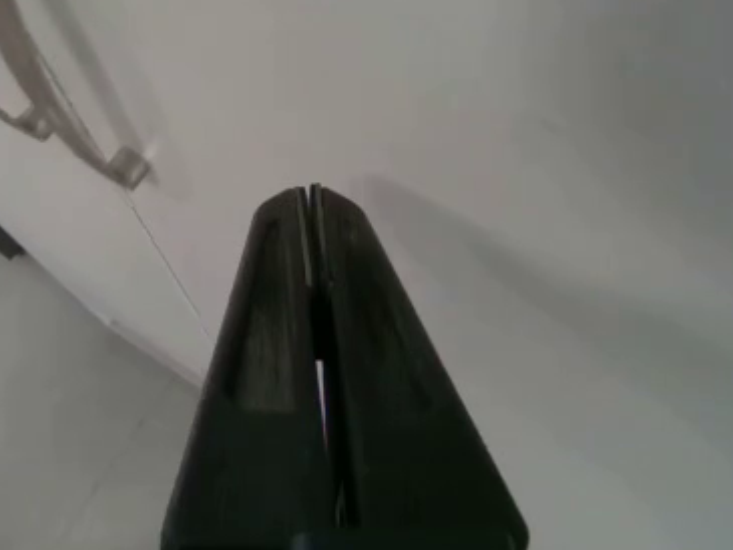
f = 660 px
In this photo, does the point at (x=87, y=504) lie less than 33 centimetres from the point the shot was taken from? no
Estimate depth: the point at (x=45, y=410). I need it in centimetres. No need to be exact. 84 centimetres
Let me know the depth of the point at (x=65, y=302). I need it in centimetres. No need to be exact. 89 centimetres
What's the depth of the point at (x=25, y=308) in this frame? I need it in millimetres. 880 millimetres
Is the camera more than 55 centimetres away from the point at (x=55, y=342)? yes
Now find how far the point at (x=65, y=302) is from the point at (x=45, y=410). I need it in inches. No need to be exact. 6 inches
